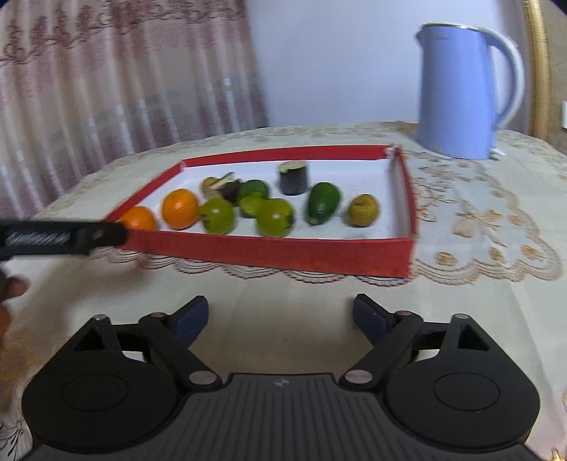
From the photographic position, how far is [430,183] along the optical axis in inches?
10.95

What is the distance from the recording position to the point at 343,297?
16.9 centimetres

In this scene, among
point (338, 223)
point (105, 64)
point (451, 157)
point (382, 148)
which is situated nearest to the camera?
point (338, 223)

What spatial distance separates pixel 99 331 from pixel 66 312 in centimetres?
18.5

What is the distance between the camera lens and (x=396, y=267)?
16.6 centimetres

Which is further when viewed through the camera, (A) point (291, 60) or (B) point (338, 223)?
(A) point (291, 60)

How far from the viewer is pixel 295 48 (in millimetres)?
978

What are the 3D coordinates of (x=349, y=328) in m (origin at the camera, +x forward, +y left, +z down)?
(0.148, -0.041, 0.055)

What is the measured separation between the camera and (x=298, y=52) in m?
0.98

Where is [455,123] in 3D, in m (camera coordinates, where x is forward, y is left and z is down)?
(0.323, -0.275, -0.176)

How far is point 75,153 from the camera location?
2.257ft

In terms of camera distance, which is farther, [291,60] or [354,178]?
[291,60]

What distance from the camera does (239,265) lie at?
0.691ft

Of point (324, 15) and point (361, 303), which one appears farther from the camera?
point (324, 15)

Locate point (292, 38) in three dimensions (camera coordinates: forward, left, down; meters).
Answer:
(0.951, -0.053, -0.885)

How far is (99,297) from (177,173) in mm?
234

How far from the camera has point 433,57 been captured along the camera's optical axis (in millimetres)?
297

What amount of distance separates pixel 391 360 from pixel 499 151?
1.515 feet

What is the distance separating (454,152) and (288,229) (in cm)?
32.6

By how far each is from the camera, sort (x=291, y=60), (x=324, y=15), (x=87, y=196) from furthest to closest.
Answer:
(x=291, y=60)
(x=324, y=15)
(x=87, y=196)

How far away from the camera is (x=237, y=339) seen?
0.15 metres

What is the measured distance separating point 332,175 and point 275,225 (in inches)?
5.28
